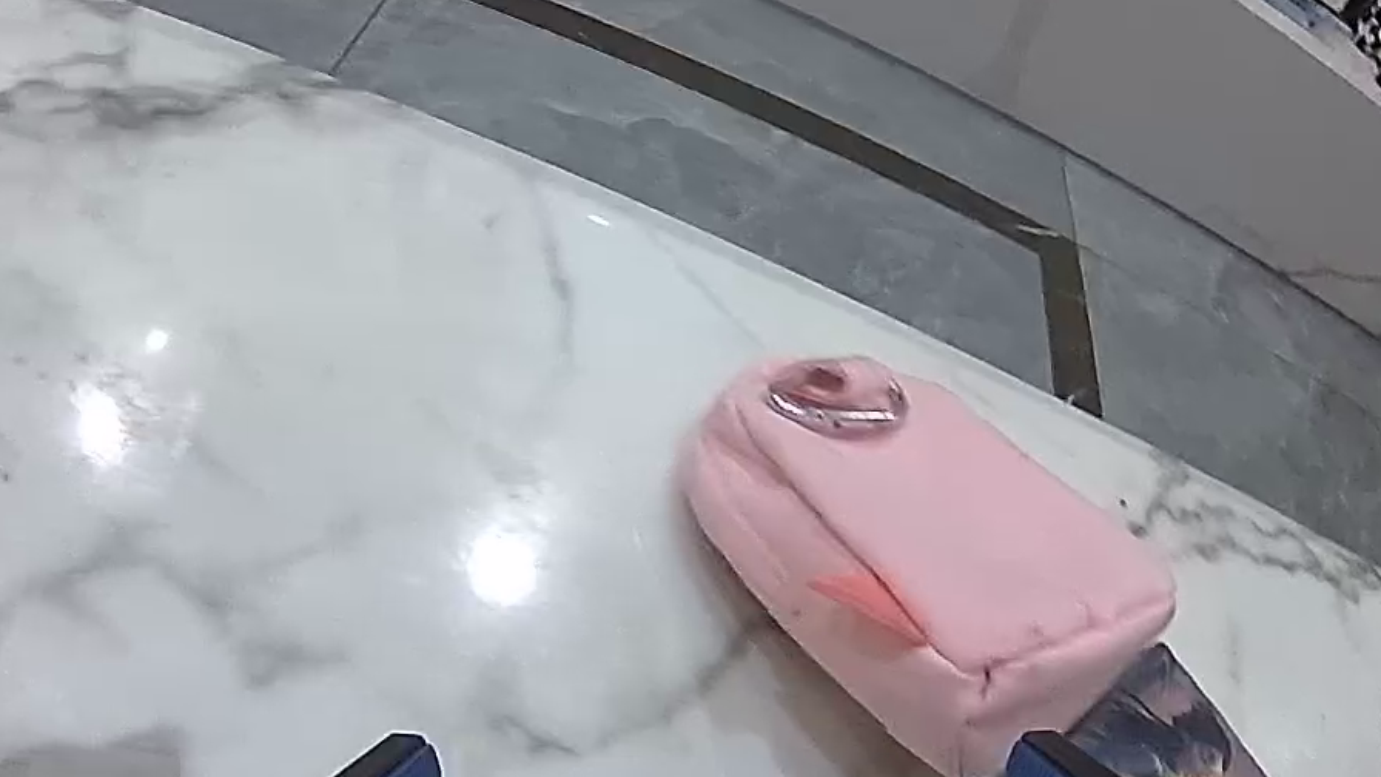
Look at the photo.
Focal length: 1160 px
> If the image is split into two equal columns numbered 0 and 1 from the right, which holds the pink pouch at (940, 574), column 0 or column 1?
column 0
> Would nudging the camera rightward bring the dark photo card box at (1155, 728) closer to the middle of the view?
yes
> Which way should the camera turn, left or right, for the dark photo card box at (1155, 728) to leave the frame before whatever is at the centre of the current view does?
left
